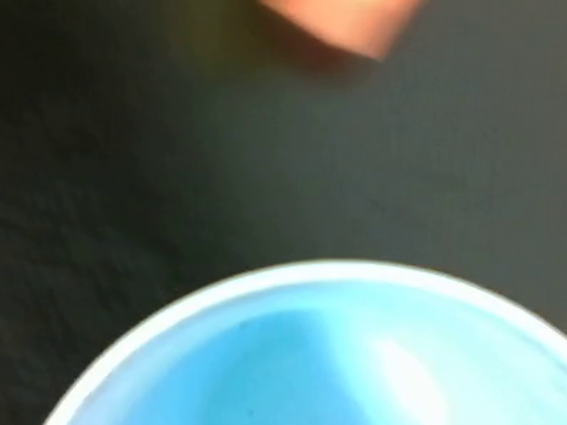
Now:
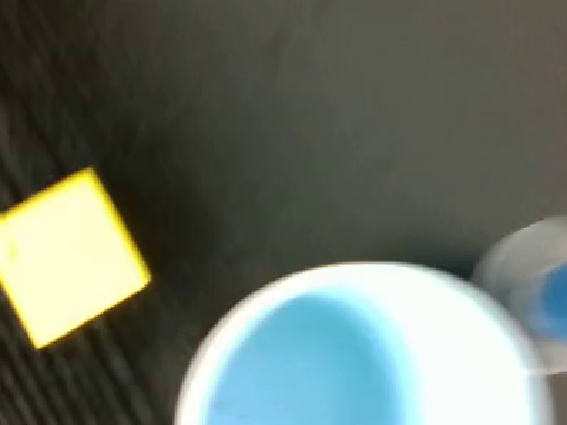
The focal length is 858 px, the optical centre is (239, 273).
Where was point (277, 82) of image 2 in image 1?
[381, 221]
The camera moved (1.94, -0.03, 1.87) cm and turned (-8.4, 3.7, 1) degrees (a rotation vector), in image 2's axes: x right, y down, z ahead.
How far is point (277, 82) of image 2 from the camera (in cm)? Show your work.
In image 1: (381, 221)
Lens distortion: small
Without the rotation = (381, 221) rotated by (8.4, -3.7, -1) degrees = (325, 92)
Disparity in x = 325 - 277 = 48 px
Pixels from centre = 325 - 239 = 86 px
Depth = (focal length × move right - pixels from centre × move ahead) / disparity = (858 × 1.94 - 86 × 1.87) / 48 = (1664.52 - 160.82) / 48 = 1503.7 / 48 = 31.3 cm
